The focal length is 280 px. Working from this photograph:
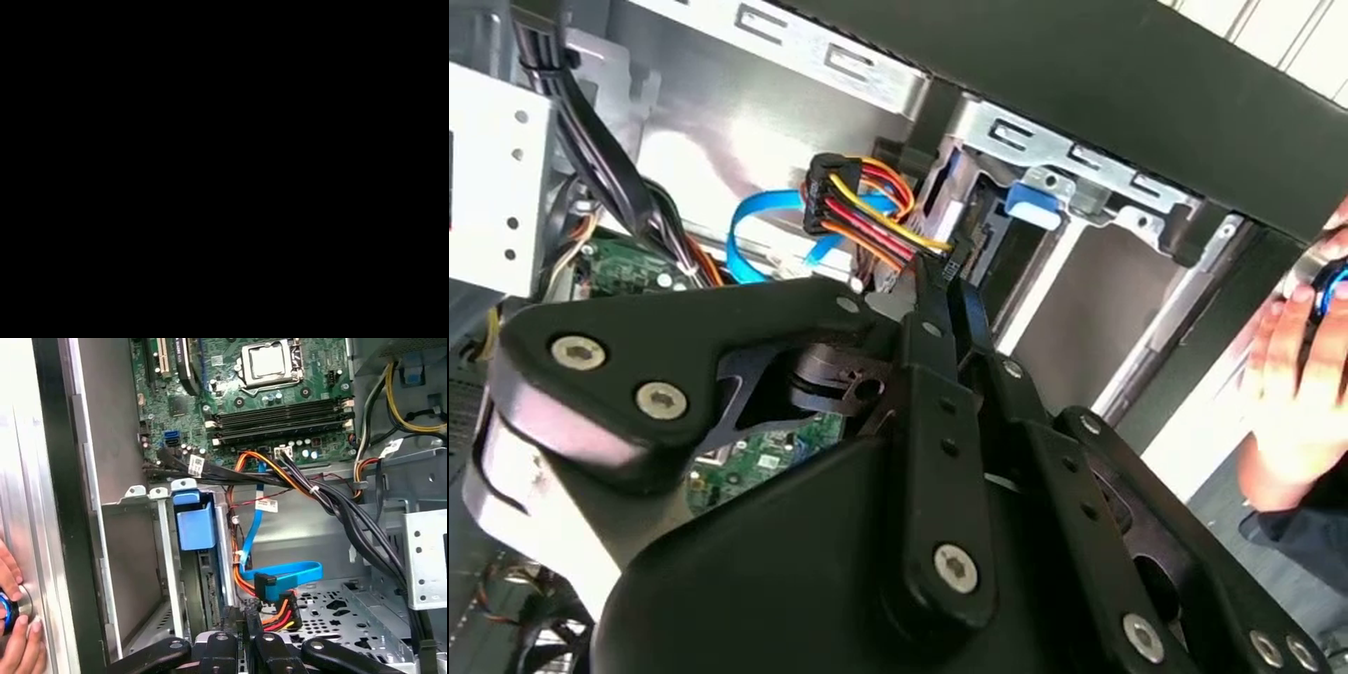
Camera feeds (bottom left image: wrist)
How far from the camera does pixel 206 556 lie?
196mm

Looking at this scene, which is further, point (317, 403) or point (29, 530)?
point (29, 530)

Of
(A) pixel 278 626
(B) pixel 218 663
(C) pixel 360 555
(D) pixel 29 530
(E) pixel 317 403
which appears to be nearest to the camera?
(B) pixel 218 663

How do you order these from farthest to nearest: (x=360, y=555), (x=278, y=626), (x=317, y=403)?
(x=317, y=403) → (x=360, y=555) → (x=278, y=626)

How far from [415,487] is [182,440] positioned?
0.234 m

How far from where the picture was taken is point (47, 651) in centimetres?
37.5

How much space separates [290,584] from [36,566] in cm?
35.3

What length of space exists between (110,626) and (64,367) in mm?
170

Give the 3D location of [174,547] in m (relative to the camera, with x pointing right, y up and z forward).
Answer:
(-0.034, -0.026, 0.196)

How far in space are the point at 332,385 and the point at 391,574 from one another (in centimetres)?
20.8

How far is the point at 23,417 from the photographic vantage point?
0.362m

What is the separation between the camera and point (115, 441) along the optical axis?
267 mm

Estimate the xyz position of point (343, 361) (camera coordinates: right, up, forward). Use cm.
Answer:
(13.5, 16.4, 30.4)

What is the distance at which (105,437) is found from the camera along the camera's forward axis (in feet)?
0.821

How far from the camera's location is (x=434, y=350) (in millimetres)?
273

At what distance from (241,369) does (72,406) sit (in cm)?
20.3

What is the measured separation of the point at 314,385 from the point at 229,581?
239mm

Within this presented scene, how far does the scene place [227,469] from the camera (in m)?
0.253

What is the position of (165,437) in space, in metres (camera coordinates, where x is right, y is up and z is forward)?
(-0.066, 0.084, 0.318)

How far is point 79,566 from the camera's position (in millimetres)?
178

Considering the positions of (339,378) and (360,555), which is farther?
(339,378)

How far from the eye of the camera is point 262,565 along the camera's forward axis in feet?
1.124
